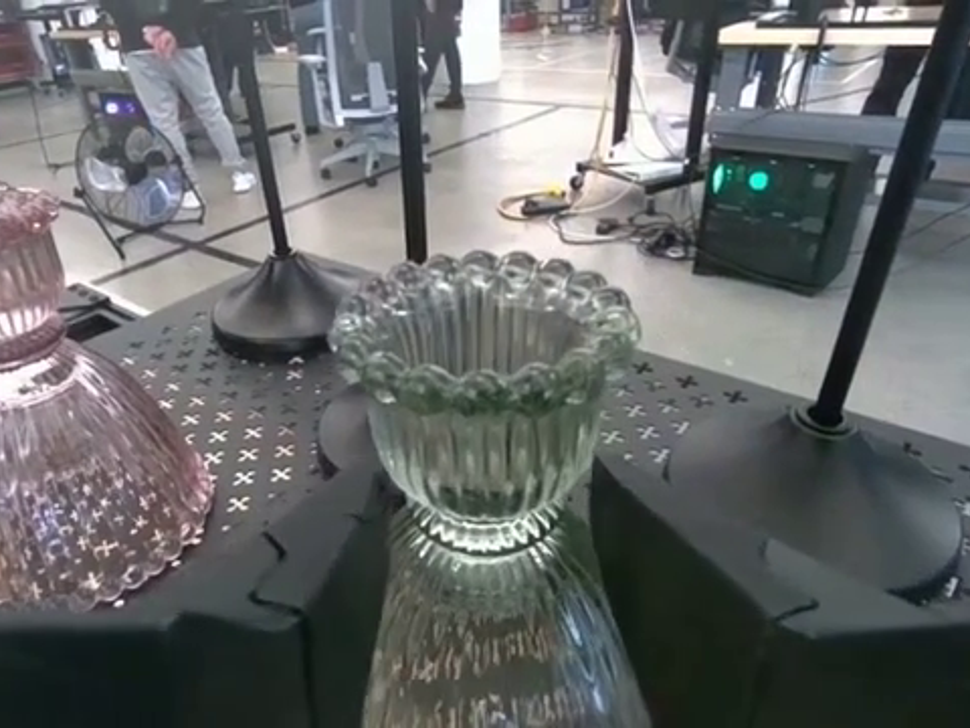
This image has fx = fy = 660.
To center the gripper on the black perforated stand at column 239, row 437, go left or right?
Compared with the jaws, the black perforated stand at column 239, row 437 is off to the left.

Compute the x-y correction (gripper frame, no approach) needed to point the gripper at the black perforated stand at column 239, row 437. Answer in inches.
The in-plane displacement from the gripper axis to the black perforated stand at column 239, row 437 amounts to 2.9 inches to the left and 1.6 inches down.

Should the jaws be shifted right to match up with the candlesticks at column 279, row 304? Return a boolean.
False

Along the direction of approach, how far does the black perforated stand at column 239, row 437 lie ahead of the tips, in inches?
To be level with the black perforated stand at column 239, row 437, the gripper must still advance 3.7 inches.

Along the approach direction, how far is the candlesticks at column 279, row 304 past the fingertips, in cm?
The approach depth from the fingertips to the candlesticks at column 279, row 304 is about 15.6 centimeters.

